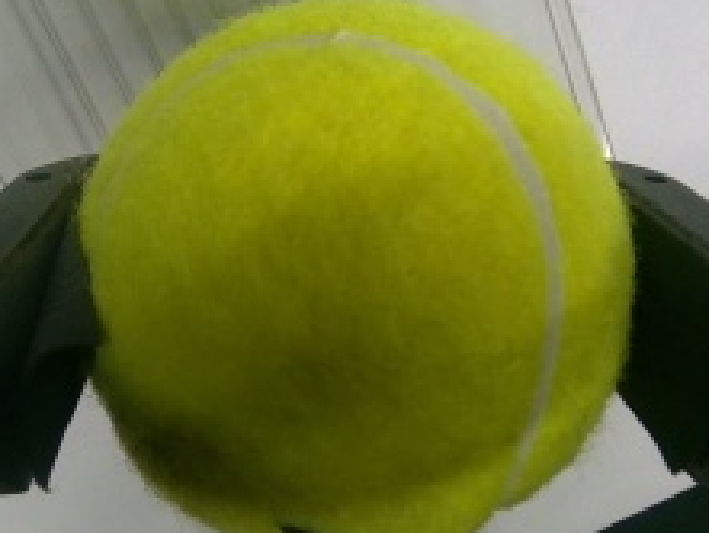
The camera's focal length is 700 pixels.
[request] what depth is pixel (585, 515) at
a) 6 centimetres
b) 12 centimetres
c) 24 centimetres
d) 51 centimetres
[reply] c
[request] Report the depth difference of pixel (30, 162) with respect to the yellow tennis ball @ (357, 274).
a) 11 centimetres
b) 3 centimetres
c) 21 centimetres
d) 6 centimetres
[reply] a
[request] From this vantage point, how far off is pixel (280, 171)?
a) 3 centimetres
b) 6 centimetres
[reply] b
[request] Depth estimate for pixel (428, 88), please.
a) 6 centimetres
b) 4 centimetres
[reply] a
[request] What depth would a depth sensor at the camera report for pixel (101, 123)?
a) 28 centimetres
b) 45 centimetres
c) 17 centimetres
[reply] c
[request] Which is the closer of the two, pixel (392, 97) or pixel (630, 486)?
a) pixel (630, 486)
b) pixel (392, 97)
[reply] b
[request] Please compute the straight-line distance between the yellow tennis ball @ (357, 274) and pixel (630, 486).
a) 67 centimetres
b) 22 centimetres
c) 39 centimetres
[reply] b
